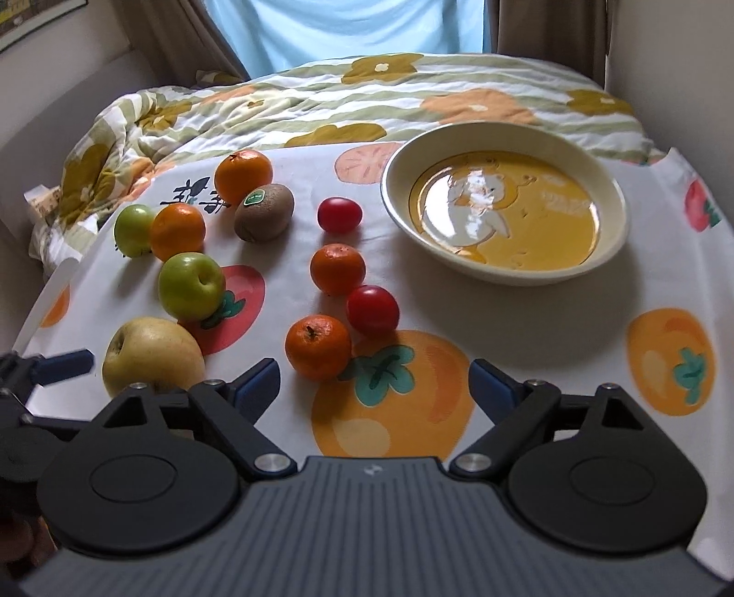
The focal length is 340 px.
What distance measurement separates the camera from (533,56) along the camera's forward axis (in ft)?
3.514

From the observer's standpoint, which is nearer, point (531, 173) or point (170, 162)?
point (531, 173)

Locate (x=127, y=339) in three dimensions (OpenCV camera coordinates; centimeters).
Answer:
(-14.6, 3.4, 16.6)

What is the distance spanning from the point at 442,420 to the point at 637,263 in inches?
7.78

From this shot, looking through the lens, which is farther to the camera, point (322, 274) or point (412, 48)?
point (412, 48)

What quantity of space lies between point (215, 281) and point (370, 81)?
38.66 inches

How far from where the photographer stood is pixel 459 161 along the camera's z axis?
30.5cm

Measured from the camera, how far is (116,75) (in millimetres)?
1029

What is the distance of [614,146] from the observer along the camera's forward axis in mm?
571

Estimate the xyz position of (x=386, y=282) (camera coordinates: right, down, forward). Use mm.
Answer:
(11, -1, 239)

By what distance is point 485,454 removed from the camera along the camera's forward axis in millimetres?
60

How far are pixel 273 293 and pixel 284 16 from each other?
163.0 cm

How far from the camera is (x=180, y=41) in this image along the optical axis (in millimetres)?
1219

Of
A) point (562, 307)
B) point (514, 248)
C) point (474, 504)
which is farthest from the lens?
point (514, 248)

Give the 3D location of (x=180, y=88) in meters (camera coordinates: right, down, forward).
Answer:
(-0.916, -0.939, 1.267)

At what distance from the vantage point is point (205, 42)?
48.75 inches

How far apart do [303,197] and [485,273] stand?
0.198 metres

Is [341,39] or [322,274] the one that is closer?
[322,274]

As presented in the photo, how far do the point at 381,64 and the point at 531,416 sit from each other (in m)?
1.246

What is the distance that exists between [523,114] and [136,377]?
35.38 inches

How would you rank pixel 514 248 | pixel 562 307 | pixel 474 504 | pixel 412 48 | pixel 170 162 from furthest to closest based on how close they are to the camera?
1. pixel 412 48
2. pixel 170 162
3. pixel 514 248
4. pixel 562 307
5. pixel 474 504

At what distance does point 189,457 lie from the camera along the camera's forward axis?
0.053 metres

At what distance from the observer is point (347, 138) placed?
74.5cm
